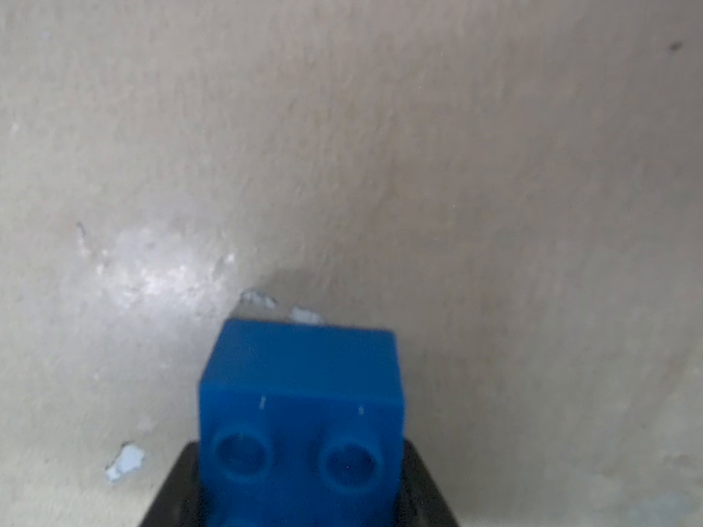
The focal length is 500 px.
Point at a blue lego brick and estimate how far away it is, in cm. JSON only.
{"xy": [302, 393], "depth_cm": 7.7}
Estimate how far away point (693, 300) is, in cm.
8.6
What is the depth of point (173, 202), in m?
0.09
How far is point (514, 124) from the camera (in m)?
0.08
